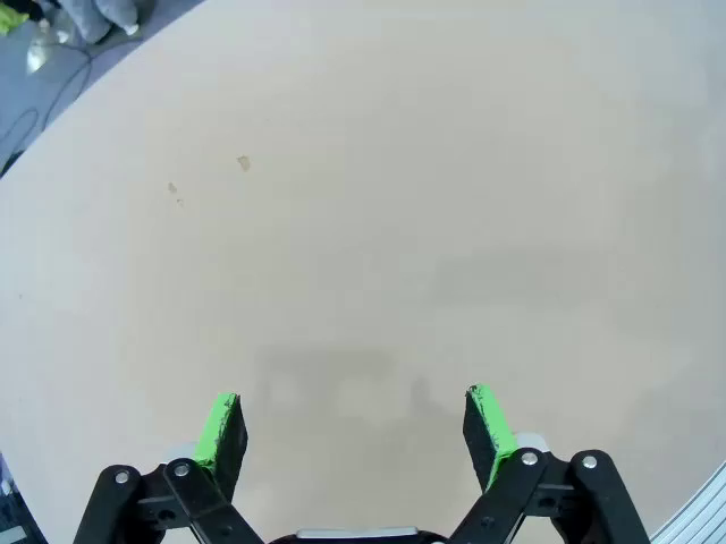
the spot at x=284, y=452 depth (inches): 9
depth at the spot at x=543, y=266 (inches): 9
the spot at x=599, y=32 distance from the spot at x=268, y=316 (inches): 13
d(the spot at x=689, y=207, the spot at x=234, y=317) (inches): 13
